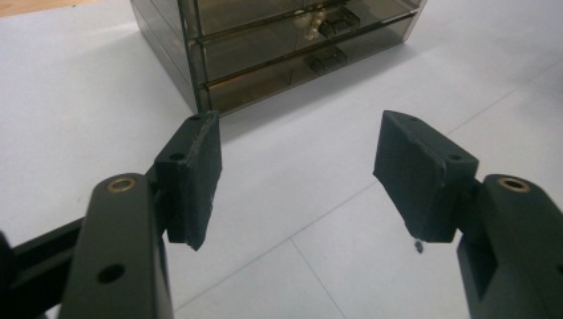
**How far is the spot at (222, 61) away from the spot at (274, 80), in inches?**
My estimate is 2.1 inches.

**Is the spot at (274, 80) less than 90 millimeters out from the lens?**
No

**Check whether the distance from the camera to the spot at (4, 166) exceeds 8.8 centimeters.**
Yes

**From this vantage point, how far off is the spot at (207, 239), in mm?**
That's 169 millimeters.

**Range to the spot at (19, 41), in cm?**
Somewhere near 24.0 centimeters.

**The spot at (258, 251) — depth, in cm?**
The depth is 16.9 centimeters.

